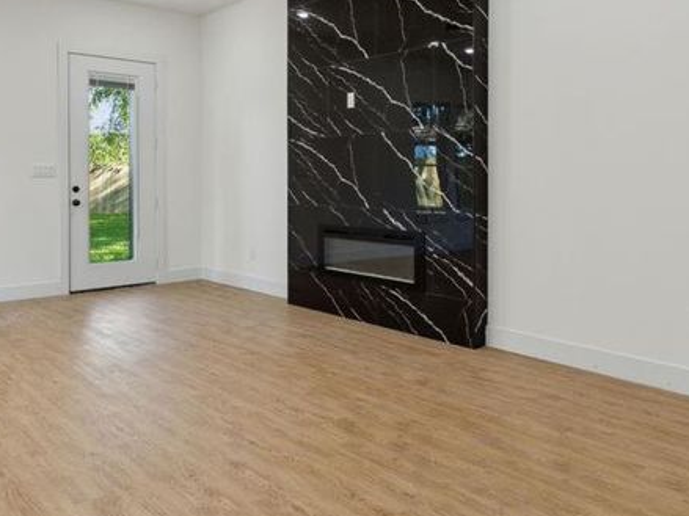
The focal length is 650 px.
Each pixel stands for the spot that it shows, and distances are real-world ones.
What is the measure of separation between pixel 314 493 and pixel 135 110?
5438 millimetres

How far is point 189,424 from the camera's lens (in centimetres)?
315

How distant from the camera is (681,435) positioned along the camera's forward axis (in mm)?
2950

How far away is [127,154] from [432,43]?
3.82 m

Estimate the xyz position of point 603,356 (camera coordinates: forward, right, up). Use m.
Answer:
(3.82, 1.50, -0.56)

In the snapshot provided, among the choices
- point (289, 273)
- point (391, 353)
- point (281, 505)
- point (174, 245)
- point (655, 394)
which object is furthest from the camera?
point (174, 245)

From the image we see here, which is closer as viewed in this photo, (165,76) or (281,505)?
(281,505)

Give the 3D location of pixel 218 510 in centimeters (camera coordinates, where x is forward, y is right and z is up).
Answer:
(237, -43, -85)

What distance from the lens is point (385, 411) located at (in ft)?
10.8

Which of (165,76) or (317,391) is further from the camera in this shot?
(165,76)

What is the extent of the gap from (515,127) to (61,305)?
4287 mm

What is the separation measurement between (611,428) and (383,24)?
10.6 feet

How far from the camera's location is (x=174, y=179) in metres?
7.19

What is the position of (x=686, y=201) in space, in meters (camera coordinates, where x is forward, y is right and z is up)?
(3.37, 1.81, 0.30)

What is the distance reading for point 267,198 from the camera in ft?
21.2

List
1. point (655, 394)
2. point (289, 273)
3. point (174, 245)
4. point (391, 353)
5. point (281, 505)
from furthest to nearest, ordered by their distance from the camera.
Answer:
point (174, 245), point (289, 273), point (391, 353), point (655, 394), point (281, 505)

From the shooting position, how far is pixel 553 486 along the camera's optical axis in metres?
2.50

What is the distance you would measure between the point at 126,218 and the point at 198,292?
1.18 m

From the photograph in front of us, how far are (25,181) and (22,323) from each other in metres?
1.62

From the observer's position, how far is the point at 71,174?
6.47 metres

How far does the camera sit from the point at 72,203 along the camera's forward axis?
6.49 metres

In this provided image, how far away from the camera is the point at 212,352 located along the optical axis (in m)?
4.40

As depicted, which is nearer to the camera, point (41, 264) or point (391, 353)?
point (391, 353)
